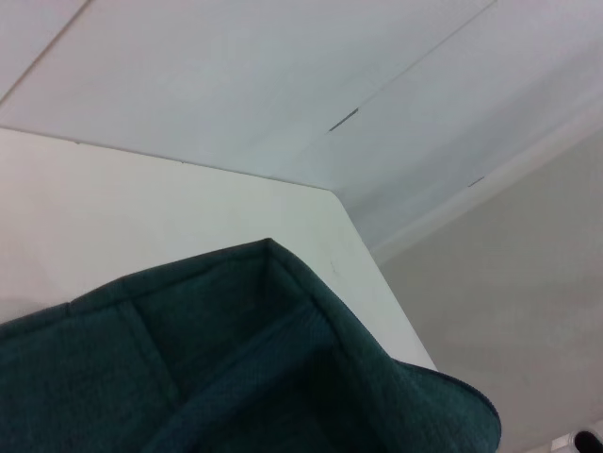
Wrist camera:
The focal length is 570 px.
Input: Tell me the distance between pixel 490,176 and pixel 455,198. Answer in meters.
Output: 0.091 m
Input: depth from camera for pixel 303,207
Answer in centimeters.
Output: 77.6 cm
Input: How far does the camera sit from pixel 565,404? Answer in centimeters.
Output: 139.7 cm
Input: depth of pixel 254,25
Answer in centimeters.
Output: 44.1 cm
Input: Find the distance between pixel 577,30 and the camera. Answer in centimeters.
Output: 73.7 cm
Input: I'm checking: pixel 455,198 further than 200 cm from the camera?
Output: no
